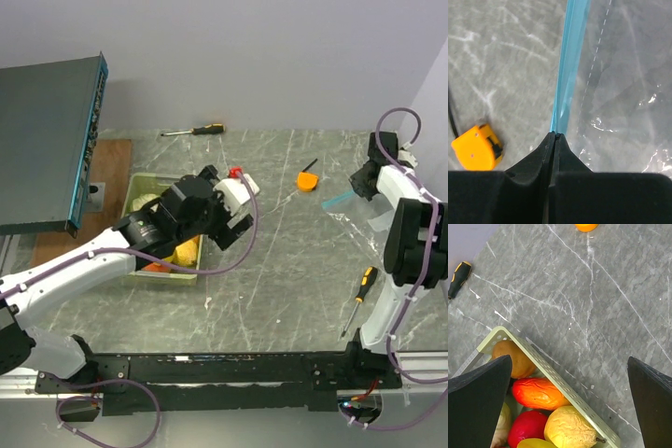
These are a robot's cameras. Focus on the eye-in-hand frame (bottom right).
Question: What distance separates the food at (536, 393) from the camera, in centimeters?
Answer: 34.8 centimeters

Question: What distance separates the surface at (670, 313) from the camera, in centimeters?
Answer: 33.9 centimeters

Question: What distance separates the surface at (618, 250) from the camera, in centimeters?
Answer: 40.2 centimeters

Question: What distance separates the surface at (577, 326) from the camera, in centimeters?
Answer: 40.0 centimeters

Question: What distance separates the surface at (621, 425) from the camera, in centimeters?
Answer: 33.2 centimeters

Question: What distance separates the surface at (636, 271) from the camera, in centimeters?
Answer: 37.9 centimeters

